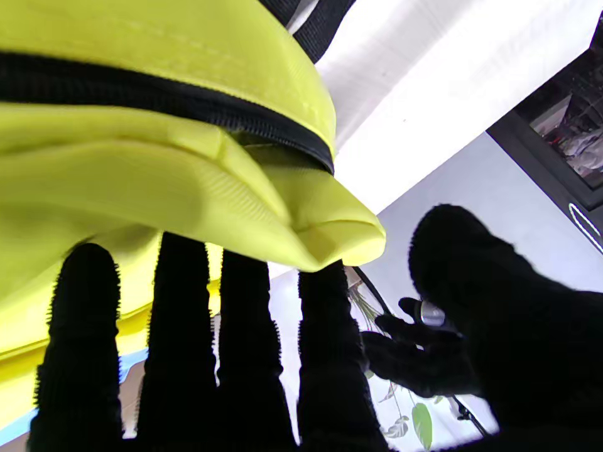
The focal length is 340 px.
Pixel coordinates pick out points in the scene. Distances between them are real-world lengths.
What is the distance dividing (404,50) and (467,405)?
3.489 ft

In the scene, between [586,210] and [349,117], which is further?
[586,210]

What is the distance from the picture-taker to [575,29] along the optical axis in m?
0.506

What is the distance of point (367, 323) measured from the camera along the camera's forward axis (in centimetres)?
100.9

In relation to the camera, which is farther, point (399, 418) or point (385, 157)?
point (399, 418)

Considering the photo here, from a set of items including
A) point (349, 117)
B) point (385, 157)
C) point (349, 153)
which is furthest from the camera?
point (385, 157)

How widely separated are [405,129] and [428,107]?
0.033 meters

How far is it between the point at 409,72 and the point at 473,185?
801mm

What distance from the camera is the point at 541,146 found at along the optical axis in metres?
0.914

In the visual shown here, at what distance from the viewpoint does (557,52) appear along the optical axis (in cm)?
55.5

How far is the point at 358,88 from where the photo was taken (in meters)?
0.252

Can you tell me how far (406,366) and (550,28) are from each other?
44.2 centimetres

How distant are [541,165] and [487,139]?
14.1cm

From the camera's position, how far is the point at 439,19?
245 mm

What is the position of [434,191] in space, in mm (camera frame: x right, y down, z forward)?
(385, -102, 1032)

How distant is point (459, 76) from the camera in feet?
1.229

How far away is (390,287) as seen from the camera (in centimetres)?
109.0

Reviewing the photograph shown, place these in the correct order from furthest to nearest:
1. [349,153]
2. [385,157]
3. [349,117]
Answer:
[385,157] → [349,153] → [349,117]

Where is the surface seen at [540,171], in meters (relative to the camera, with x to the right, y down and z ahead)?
(0.602, -0.138, 0.915)

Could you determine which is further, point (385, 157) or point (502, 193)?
point (502, 193)

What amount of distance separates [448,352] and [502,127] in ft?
2.913

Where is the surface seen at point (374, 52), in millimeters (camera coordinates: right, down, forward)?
(46, -112, 225)

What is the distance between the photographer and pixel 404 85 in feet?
0.996
